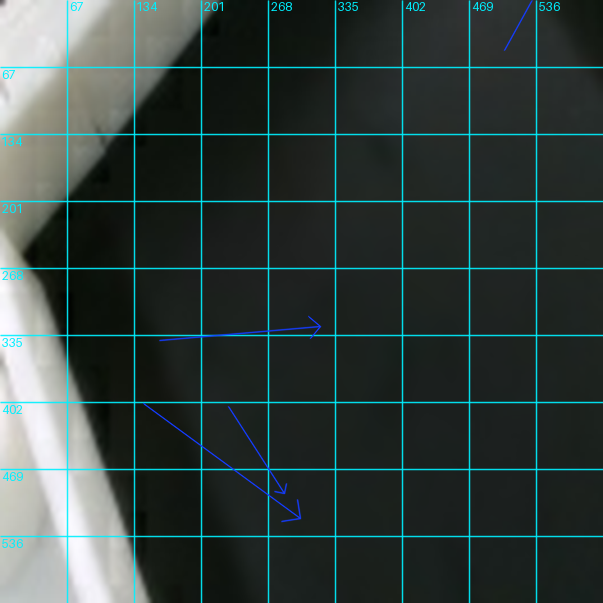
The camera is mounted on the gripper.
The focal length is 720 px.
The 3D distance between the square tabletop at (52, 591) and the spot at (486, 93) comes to 14.5 centimetres.
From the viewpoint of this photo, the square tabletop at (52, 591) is 19.9 centimetres away.
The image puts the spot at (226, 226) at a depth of 21.4 centimetres.
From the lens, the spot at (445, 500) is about 19.0 centimetres away.
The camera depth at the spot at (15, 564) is 20.2 centimetres.
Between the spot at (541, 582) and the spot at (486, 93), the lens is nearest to the spot at (541, 582).
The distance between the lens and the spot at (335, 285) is 20.6 centimetres.
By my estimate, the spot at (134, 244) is 21.7 centimetres from the camera.
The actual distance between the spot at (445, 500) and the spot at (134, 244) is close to 10.0 centimetres.
